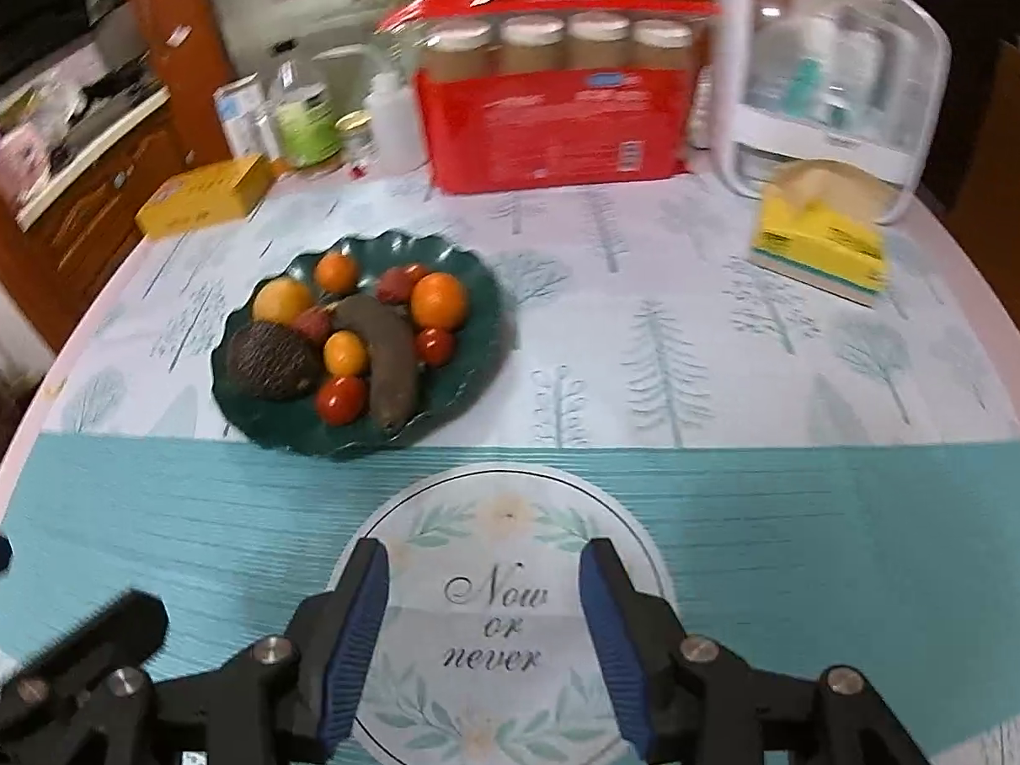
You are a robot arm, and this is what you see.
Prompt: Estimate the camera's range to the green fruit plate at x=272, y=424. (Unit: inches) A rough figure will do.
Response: 14 inches.

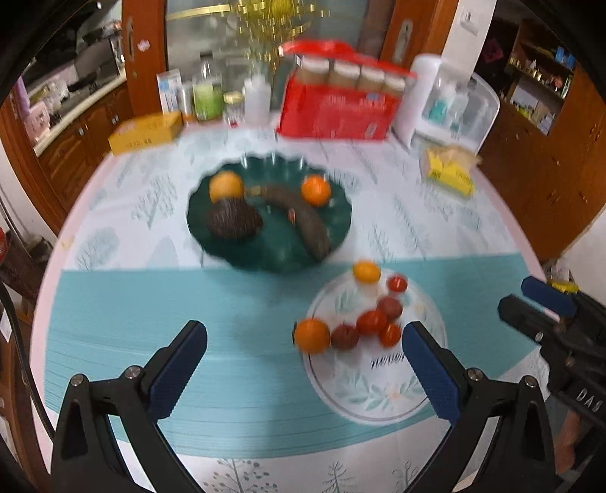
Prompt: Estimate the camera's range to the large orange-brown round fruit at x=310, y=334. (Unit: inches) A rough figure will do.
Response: 9 inches.

